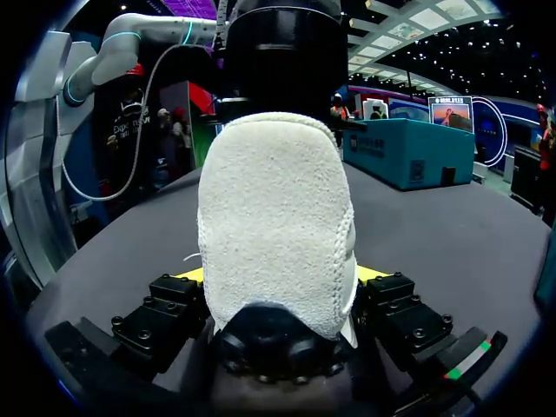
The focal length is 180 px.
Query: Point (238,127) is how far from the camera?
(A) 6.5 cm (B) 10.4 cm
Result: A
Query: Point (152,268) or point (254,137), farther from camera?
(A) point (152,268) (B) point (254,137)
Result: A
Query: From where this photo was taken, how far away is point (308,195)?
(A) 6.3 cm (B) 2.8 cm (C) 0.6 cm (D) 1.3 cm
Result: A
